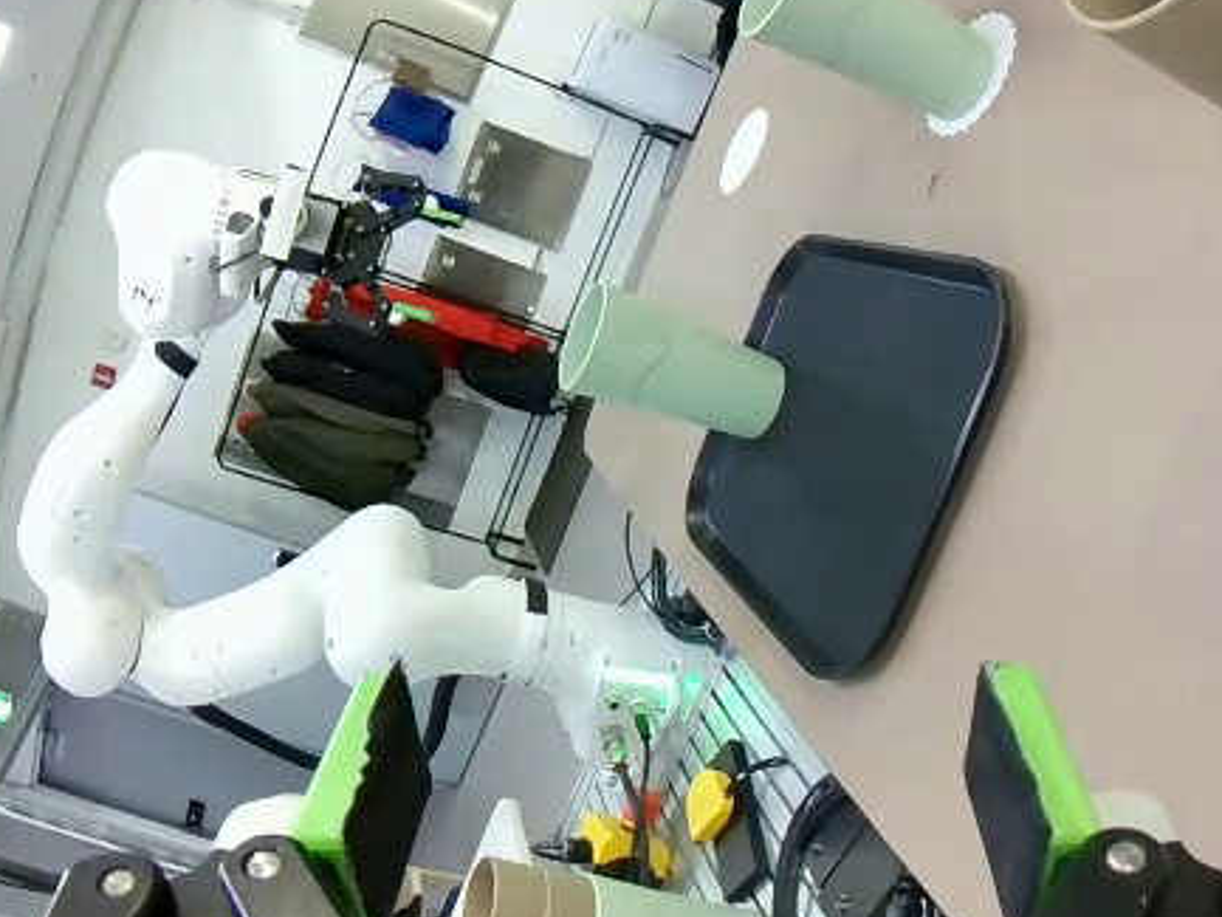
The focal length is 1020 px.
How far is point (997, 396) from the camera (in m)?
0.536
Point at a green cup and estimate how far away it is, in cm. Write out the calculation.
Position in the image: (633, 354)
Opposite edges: (571, 332), (777, 409)
Size in the image = √((777 - 571)² + (409 - 332)²) = 220 px
Actual size ≈ 16.9 cm
Distance from the camera = focal length × actual size / size in the image = 1020 × 16.9 / 220 = 78.4 cm
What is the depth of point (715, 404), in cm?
75.7
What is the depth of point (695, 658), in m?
1.069
